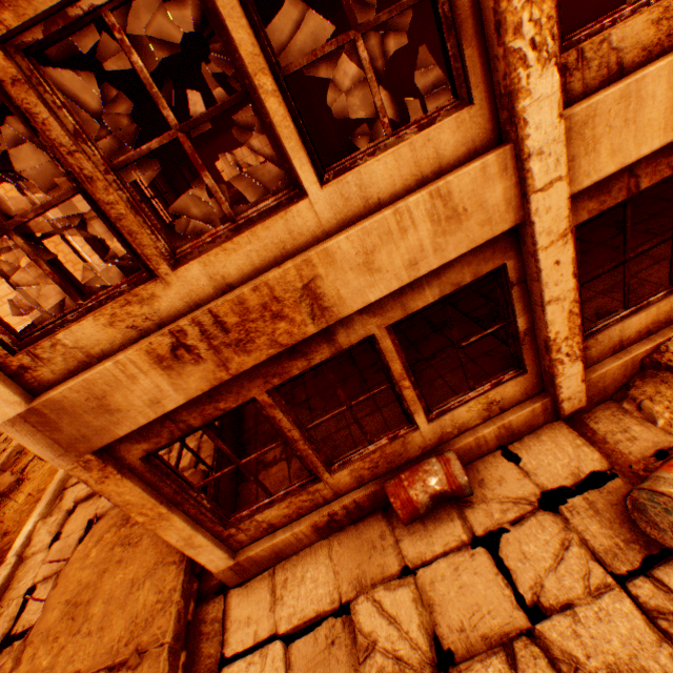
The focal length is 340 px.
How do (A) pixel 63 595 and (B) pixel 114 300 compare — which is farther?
(A) pixel 63 595

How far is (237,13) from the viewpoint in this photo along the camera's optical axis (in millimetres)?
2131

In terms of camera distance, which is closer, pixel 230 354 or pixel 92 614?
pixel 230 354

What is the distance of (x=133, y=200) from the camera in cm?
252

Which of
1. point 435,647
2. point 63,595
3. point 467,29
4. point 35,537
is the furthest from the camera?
point 35,537

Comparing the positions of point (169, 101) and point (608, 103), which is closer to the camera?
point (608, 103)

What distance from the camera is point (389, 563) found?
391 cm

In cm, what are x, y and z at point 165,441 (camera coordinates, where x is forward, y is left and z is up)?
(346, 176, -108)

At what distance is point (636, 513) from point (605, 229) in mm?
5601

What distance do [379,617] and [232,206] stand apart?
36.9 ft

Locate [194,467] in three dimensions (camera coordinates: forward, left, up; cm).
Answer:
(684, 290, -266)

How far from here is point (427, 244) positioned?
9.78 feet

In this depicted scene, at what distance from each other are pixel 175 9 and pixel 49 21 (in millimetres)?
2983

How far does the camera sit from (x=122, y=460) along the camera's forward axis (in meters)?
3.45

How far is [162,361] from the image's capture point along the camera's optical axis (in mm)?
2936

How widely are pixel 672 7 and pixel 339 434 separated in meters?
5.58

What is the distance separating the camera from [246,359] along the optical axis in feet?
10.2

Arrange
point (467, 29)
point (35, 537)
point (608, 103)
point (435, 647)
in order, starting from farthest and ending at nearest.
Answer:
point (35, 537) → point (435, 647) → point (608, 103) → point (467, 29)

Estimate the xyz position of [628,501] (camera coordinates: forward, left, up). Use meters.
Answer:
(3.07, -2.66, -1.50)

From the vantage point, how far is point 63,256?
41.6 metres

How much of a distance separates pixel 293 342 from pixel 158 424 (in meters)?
1.62

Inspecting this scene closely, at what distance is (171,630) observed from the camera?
13.0ft

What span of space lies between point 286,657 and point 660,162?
6.35m
